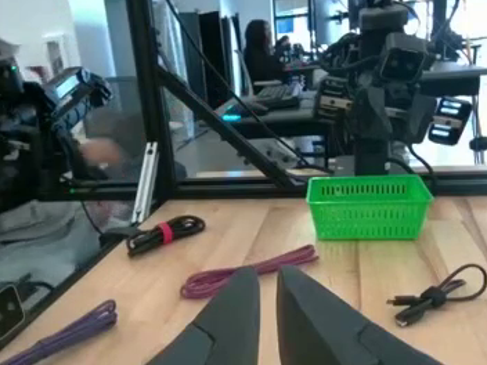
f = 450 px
What's the minimum gripper opening that fits around the green basket? In cm, please. A rough figure will do.

14

Depth estimate for the red strap, please. In cm, please. A rough figure will do.

63

